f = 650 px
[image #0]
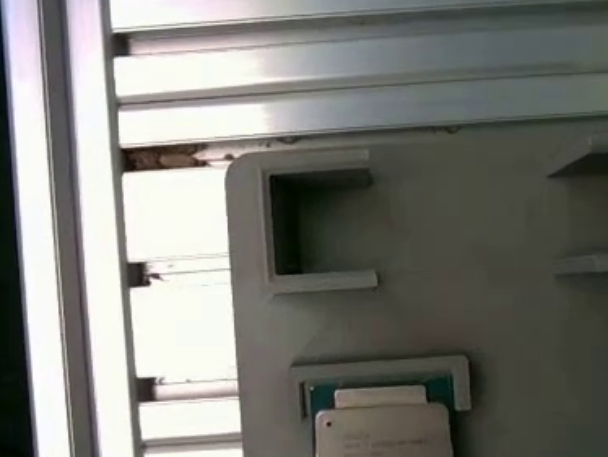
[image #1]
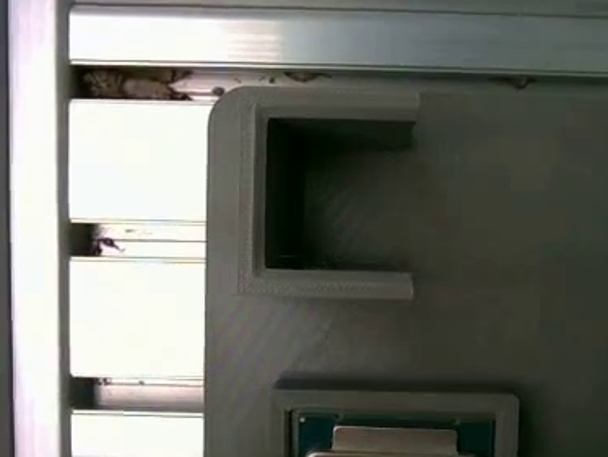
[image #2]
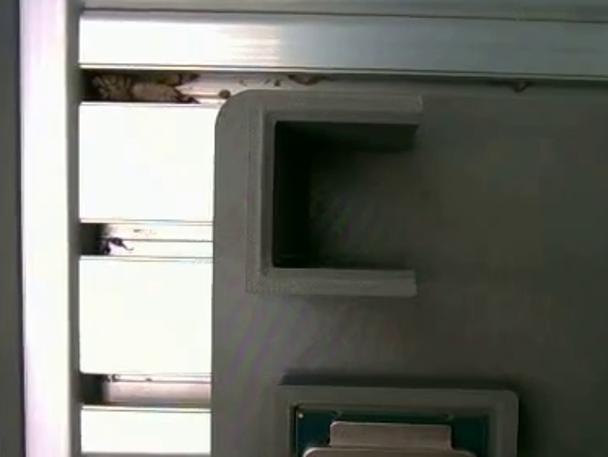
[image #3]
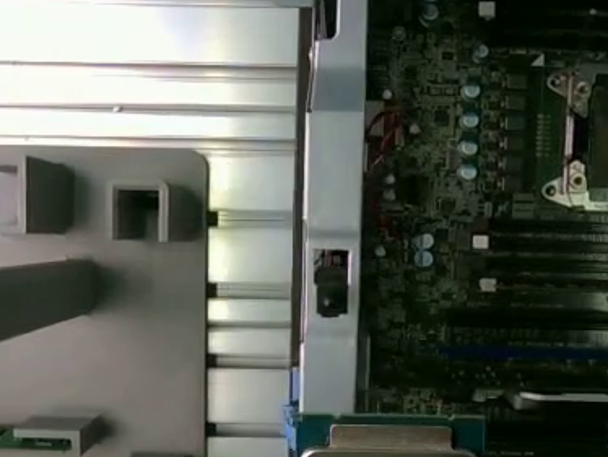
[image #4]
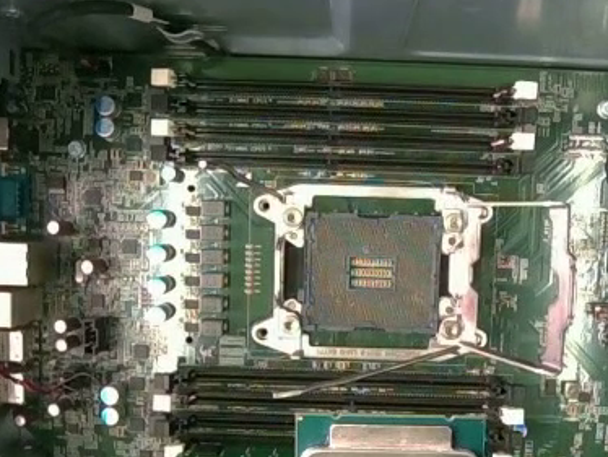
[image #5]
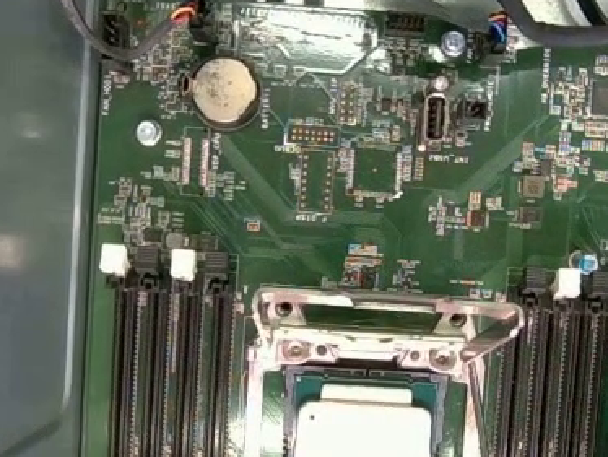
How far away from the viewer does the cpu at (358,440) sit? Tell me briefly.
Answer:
I'd say 19.8 cm.
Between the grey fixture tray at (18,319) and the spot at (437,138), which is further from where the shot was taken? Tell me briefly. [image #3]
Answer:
Looks like the spot at (437,138).
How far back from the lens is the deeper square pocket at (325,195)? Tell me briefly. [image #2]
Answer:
It's roughly 16.3 cm from the lens.
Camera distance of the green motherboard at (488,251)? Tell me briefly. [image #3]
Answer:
It's 32.9 cm away.
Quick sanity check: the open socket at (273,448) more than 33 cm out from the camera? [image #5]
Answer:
nope
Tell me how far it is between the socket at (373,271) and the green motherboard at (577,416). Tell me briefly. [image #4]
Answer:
I'd say 11.5 cm.
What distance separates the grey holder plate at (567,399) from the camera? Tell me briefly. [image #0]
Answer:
Estimated at 20.6 cm.
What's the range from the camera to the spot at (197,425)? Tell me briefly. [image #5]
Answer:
20.7 cm.
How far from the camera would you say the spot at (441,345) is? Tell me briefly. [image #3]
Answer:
33.6 cm.
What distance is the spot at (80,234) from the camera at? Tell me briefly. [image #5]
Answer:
The depth is 20.7 cm.
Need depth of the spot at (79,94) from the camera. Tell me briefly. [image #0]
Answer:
Looks like 23.3 cm.
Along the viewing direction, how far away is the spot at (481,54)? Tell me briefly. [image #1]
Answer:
Depth: 16.2 cm.
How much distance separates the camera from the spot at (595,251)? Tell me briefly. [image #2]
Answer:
Looks like 15.6 cm.
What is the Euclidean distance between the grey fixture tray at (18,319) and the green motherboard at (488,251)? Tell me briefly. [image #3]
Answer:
22.3 cm
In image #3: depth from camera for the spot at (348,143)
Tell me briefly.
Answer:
18.8 cm from the camera.
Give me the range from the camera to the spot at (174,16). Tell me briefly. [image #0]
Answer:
The camera is 23.2 cm from the spot at (174,16).
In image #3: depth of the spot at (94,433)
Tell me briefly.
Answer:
About 35.8 cm.
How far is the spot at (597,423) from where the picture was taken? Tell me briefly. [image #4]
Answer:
The spot at (597,423) sits about 27.7 cm away.
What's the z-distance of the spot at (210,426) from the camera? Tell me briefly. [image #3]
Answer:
Close to 36.3 cm.
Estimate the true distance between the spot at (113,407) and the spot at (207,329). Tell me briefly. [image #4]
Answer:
Around 5.7 cm, point to point.
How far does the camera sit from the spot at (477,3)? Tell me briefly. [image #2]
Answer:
It's roughly 16.6 cm from the lens.
